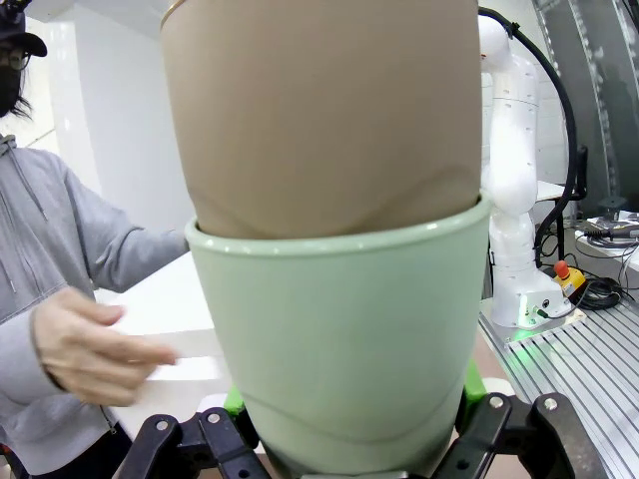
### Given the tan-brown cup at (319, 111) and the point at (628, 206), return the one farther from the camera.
point at (628, 206)

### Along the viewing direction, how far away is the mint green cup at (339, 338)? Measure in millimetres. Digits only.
67

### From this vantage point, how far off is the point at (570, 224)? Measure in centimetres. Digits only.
346.1

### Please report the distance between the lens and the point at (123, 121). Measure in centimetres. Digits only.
202.7

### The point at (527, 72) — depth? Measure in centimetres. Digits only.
59.8

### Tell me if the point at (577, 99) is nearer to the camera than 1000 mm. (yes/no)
No.

